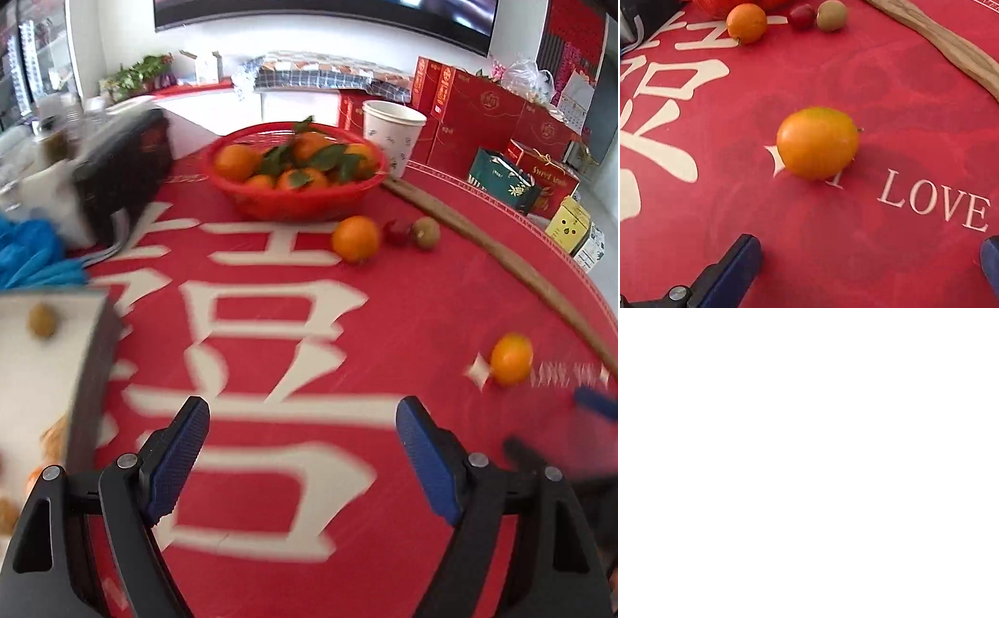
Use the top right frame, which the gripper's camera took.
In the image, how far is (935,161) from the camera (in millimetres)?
125

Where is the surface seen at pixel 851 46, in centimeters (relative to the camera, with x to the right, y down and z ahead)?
(2.9, -8.2, 18.8)

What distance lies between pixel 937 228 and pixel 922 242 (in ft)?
0.033

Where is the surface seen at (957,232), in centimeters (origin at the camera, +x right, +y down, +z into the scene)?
(6.6, 3.7, 10.3)

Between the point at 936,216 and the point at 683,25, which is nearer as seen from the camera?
the point at 936,216

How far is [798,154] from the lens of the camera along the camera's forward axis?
11.5cm

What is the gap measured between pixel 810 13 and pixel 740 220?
0.550 ft

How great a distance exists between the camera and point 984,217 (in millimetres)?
103

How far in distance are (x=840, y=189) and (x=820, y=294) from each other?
0.168 feet

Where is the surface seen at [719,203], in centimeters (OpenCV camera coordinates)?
(-5.0, 2.6, 13.7)

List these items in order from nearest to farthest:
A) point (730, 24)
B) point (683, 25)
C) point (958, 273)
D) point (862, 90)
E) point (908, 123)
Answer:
point (958, 273) < point (908, 123) < point (862, 90) < point (730, 24) < point (683, 25)

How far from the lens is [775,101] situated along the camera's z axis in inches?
6.66

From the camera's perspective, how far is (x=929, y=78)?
0.517 ft

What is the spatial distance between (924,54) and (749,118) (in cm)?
13.2

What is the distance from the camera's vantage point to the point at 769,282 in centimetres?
11.0

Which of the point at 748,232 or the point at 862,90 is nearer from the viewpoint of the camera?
the point at 748,232

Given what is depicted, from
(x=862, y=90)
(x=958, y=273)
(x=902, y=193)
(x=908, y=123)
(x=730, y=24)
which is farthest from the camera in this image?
(x=730, y=24)

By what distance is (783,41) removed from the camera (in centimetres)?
20.8

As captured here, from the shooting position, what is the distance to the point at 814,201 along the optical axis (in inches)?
5.00

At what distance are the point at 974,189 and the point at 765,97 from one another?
0.139 metres

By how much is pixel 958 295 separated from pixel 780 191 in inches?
3.87

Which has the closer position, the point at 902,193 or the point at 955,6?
the point at 902,193

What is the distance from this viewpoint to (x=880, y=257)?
106mm
